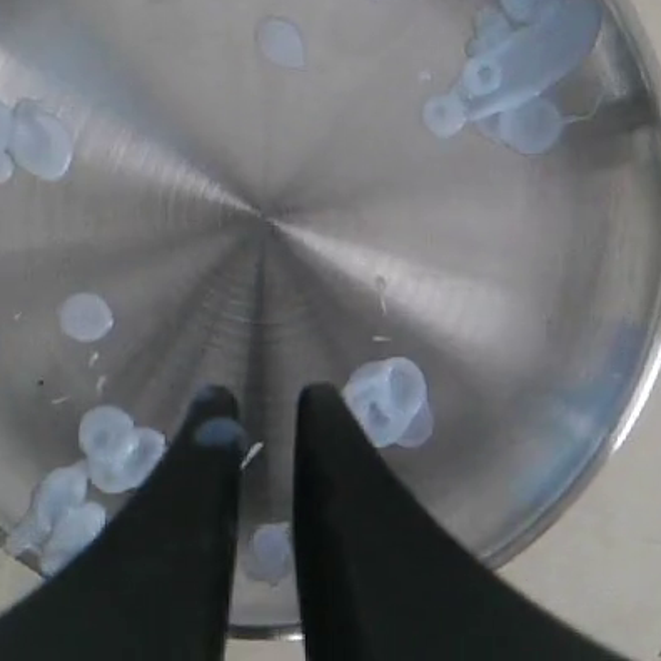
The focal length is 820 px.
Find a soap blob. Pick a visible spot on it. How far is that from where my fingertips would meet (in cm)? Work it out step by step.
Where the fingertips would meet: pixel (273, 442), depth ≈ 12.0 cm
Soap blob: pixel (388, 401), depth ≈ 21.1 cm
Forward = object depth − fingertip depth = 21.1 − 12.0 = 9.1 cm
Right of the fingertips ≈ 2.9 cm
Down from the fingertips ≈ 1.4 cm
Total distance = √(forward² + right² + down²) = √(9.1² + 2.9² + 1.4²) = 9.7 cm
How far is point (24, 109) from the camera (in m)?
0.206
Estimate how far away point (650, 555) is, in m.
0.214
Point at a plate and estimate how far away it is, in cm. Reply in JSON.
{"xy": [264, 161], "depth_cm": 21.0}
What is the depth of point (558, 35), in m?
0.204
